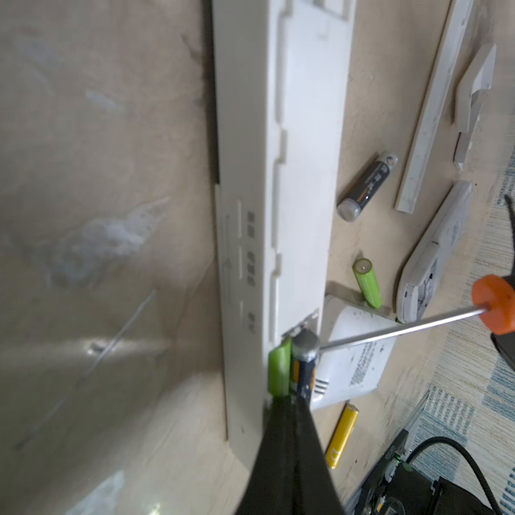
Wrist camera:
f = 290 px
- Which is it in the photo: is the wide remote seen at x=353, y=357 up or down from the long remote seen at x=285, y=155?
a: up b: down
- b: down
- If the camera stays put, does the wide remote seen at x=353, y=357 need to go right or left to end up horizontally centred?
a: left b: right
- a: left
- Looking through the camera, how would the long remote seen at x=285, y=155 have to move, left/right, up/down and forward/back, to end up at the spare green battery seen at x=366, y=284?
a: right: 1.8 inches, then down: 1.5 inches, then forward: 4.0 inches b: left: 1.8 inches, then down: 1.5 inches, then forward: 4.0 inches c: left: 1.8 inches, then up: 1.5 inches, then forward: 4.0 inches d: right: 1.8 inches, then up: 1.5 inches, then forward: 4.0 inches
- a: right: 1.8 inches, then down: 1.5 inches, then forward: 4.0 inches
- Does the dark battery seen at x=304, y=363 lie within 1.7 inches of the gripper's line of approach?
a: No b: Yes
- b: Yes
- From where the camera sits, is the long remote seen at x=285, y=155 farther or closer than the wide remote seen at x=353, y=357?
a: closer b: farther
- a: closer
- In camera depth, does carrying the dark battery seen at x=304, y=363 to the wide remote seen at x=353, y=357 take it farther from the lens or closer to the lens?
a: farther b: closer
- a: farther
